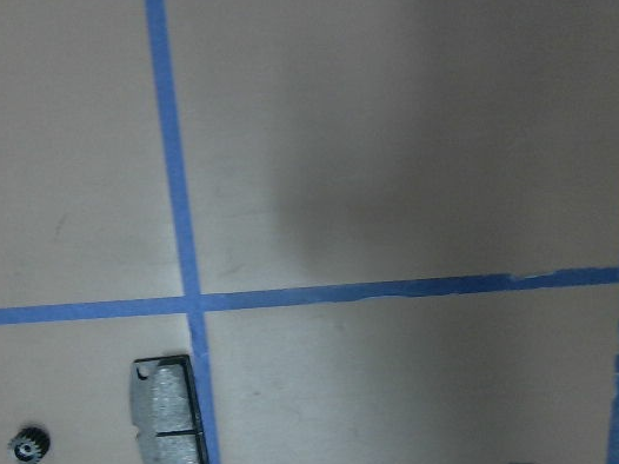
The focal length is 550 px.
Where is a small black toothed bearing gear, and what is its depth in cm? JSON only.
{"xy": [28, 445], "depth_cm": 33.8}
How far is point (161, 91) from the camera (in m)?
0.284
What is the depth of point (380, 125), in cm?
28.2
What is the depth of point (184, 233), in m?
0.303
